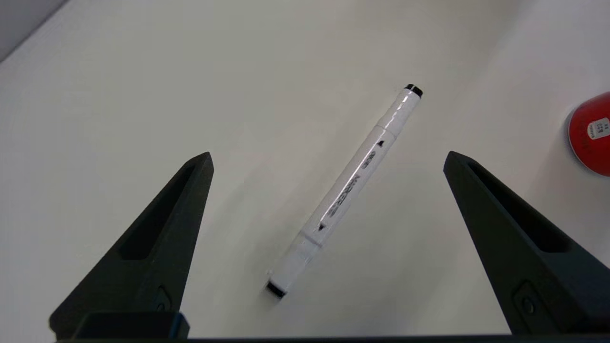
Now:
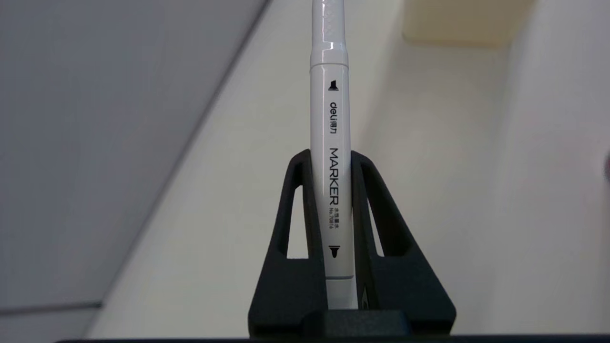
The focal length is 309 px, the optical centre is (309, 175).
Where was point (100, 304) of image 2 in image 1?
out of view
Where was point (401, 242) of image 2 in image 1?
on the gripper
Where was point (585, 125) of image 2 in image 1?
[568, 82]
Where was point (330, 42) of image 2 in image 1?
moved
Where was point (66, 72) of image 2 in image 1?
out of view
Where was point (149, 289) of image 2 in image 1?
[46, 98]
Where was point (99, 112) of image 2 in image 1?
out of view
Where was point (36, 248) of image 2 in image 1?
out of view
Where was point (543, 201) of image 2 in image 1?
[500, 139]
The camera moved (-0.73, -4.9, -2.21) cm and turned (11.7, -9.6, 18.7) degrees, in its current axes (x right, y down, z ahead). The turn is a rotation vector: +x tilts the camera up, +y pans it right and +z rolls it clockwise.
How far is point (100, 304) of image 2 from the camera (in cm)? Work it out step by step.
Same point in image 1: out of view, so can't triangulate
Depth ≈ 25.3 cm
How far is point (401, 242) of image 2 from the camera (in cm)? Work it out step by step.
Same point in image 1: it moves with the camera, so can't triangulate
Depth ≈ 8.9 cm
